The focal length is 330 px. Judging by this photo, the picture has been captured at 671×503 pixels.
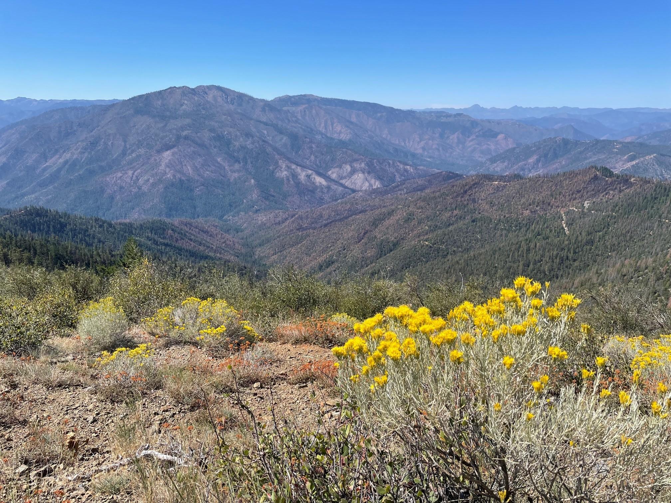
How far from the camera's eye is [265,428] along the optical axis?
4055 millimetres

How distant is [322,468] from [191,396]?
3.47 meters

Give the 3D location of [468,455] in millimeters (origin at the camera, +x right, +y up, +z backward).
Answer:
(805, -1236, -1986)

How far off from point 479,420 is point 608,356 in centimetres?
476

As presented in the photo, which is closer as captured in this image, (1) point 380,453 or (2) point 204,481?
(1) point 380,453

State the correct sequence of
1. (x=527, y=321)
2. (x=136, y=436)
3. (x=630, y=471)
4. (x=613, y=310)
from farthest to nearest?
(x=613, y=310), (x=136, y=436), (x=527, y=321), (x=630, y=471)

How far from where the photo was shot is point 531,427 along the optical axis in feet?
6.22

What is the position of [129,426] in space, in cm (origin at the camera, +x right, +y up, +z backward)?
(-261, -222, -416)

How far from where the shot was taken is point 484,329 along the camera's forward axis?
2.47m

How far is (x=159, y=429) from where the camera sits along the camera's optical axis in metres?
4.20

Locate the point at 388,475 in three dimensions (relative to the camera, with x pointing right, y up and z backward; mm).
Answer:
(323, -1351, -1981)

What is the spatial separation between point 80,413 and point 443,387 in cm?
512

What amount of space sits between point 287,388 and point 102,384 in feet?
9.55

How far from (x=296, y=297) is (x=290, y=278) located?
1.88 m

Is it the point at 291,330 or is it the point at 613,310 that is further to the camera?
the point at 613,310

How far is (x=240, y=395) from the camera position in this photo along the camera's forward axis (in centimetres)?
517

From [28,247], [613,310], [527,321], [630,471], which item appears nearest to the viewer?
[630,471]

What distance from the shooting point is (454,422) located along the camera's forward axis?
2105 mm

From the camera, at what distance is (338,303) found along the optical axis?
673 inches

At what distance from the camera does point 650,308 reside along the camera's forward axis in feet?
43.7

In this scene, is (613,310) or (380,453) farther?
(613,310)

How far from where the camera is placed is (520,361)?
2283 millimetres

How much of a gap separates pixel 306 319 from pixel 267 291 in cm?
975
